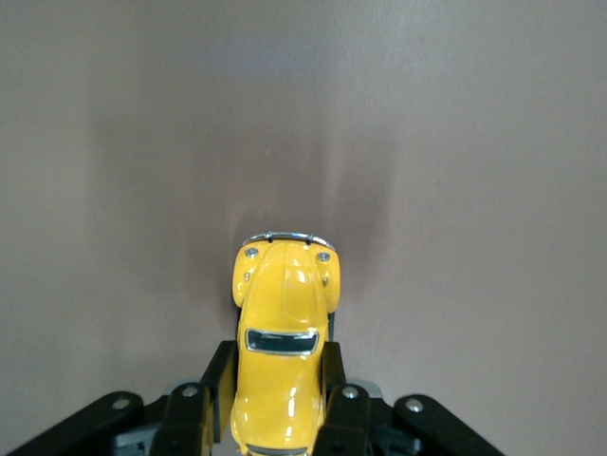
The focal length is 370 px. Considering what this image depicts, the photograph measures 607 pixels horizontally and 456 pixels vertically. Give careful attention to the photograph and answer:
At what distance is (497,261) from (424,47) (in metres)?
0.10

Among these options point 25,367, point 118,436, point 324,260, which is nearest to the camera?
point 118,436

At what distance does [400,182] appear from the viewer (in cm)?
16.9

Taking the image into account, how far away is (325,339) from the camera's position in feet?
0.51

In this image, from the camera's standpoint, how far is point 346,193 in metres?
0.17

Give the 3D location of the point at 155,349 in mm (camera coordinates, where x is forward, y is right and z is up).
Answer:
(178, -74, -58)

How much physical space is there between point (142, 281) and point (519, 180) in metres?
0.18

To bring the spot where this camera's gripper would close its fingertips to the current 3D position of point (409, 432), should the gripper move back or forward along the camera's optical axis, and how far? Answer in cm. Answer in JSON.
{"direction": "back", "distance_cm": 6.3}

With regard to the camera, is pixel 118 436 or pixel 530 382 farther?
pixel 530 382

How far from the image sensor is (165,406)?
0.387 ft

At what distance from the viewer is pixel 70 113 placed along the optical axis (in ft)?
0.54

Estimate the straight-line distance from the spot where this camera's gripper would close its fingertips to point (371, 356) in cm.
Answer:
4.5

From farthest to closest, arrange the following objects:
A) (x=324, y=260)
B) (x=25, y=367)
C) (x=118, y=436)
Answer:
(x=25, y=367)
(x=324, y=260)
(x=118, y=436)

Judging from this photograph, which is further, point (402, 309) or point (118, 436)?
point (402, 309)

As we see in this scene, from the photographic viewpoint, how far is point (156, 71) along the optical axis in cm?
16.3

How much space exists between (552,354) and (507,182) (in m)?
0.09

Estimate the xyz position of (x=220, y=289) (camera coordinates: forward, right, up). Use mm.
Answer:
(175, -41, -28)

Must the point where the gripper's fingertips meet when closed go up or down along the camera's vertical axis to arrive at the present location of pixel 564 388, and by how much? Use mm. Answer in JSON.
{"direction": "down", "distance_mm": 19}

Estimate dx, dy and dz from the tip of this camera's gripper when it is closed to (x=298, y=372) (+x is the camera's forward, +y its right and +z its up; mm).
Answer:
(-19, 8, 3)

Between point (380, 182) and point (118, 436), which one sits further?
point (380, 182)

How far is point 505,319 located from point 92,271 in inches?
7.89

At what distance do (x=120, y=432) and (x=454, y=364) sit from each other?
5.82 inches

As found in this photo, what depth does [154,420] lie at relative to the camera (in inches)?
4.31

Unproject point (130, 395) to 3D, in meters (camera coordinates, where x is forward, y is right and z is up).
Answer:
(0.113, -0.054, -0.051)

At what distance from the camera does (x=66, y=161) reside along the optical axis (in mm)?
167

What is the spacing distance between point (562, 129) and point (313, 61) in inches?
4.63

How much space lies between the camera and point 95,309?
0.18m
